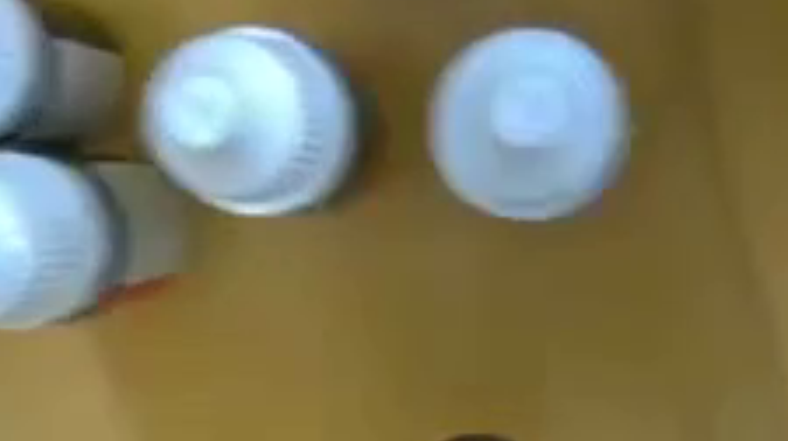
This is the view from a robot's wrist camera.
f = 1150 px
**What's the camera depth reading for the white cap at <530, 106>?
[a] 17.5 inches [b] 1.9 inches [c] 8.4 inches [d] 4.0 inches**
d

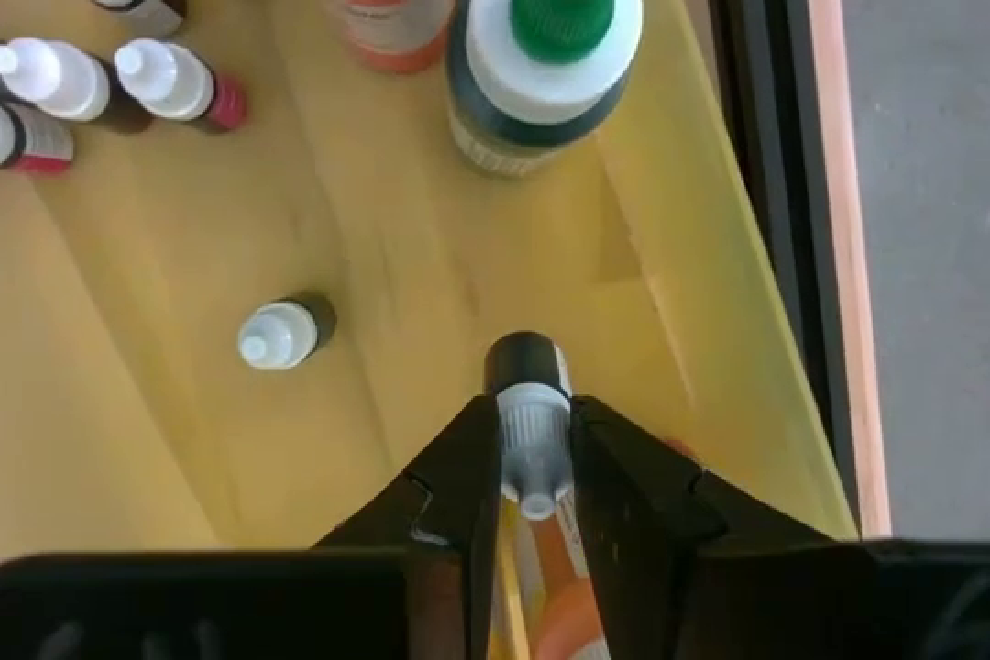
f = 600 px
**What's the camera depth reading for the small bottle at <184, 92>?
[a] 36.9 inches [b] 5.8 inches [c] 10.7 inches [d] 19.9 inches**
b

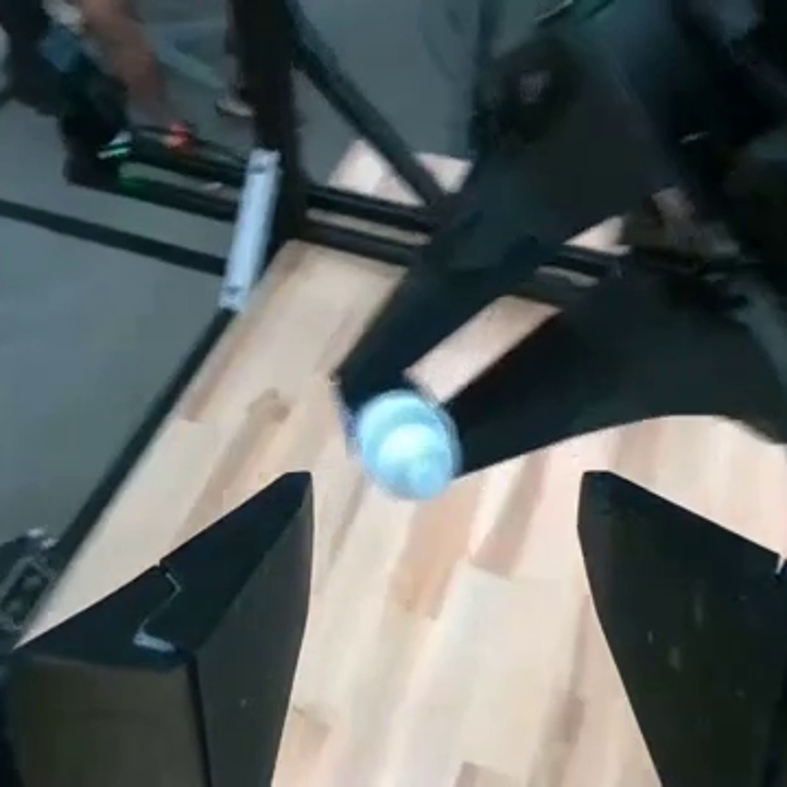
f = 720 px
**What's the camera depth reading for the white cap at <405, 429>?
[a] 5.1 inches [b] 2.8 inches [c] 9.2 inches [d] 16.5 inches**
a

